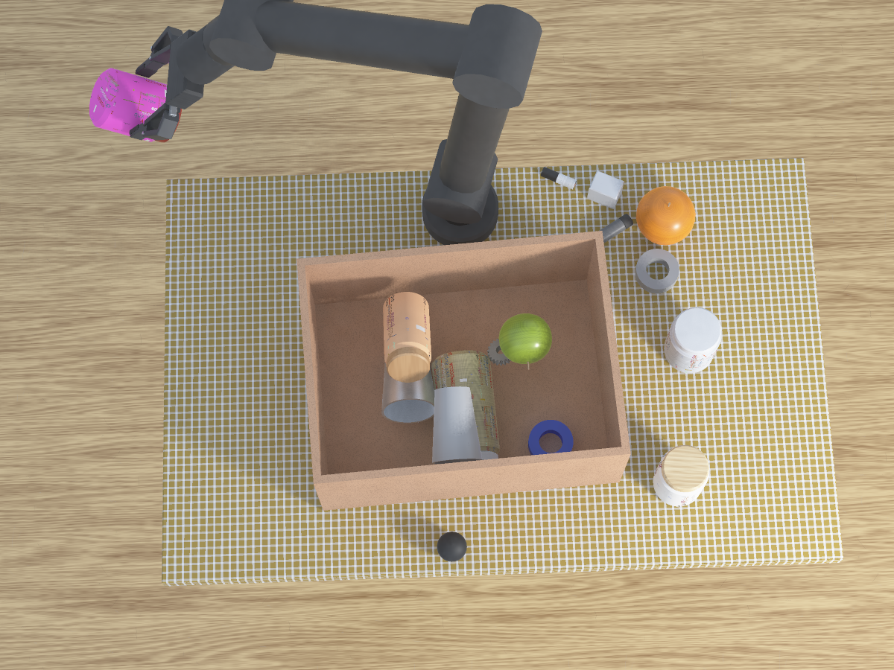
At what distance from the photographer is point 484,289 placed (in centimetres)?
250.5

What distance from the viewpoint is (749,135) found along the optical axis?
3517 millimetres

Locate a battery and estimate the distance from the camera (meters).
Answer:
(558, 178), 2.541 meters

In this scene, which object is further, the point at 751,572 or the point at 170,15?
the point at 170,15

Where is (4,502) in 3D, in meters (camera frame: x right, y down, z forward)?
(-0.814, 0.308, 3.316)

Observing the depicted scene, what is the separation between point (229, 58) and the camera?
222.1cm

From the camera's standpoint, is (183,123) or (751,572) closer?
(751,572)

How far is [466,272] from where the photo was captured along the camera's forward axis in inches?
95.72

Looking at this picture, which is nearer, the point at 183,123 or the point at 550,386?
the point at 550,386

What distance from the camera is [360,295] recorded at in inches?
97.60

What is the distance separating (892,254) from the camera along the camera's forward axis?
3444mm

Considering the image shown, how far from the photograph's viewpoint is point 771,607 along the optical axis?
10.665 feet

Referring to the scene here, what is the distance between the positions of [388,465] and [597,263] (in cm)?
39.3

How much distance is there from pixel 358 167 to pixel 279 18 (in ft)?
4.43

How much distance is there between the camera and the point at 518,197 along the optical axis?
2.55 m

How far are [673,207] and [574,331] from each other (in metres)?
0.22

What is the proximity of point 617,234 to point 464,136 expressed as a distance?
400 millimetres

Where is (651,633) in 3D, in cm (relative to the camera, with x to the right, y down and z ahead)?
(36.8, 53.8, 323.9)
